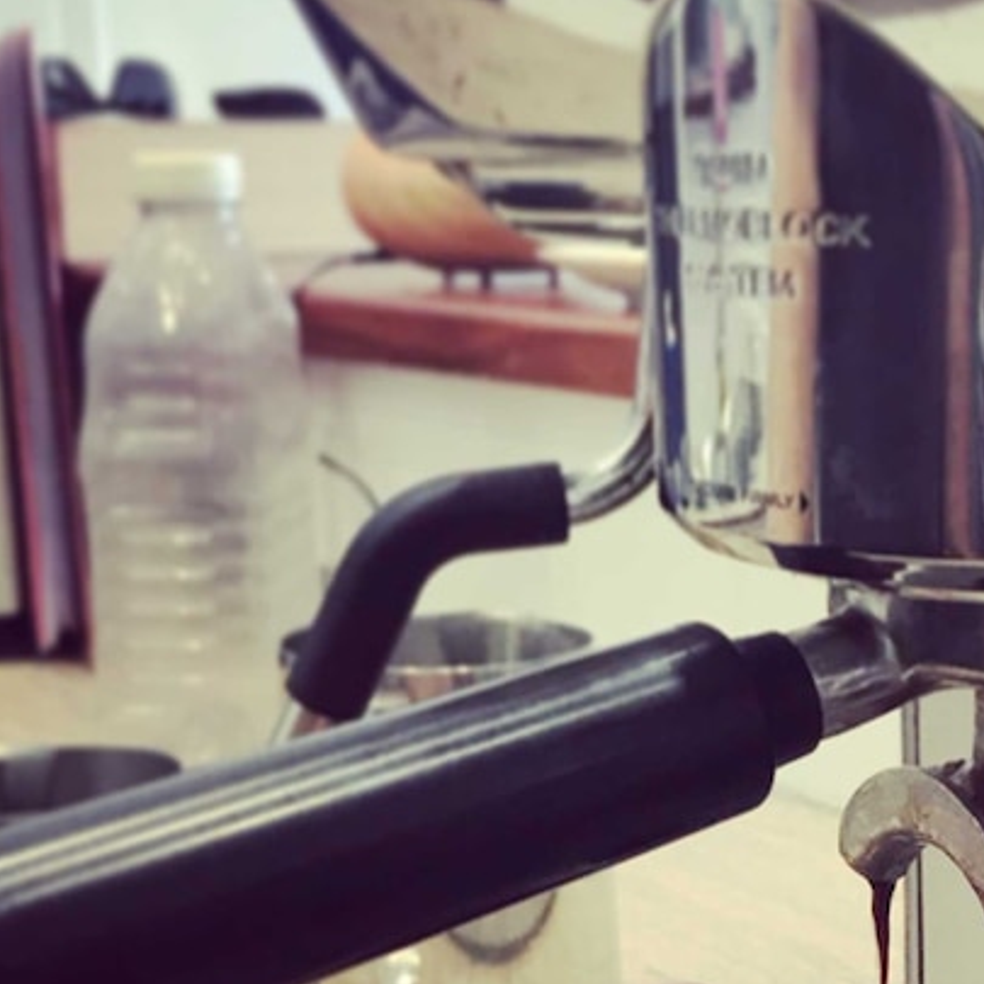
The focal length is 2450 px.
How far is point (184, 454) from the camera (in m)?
1.18
